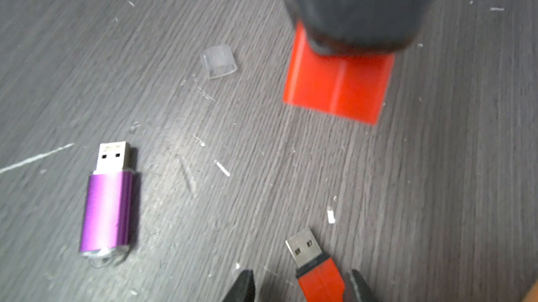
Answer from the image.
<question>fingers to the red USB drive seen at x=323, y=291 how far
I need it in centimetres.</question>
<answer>Around 0.9 cm, I'd say.</answer>
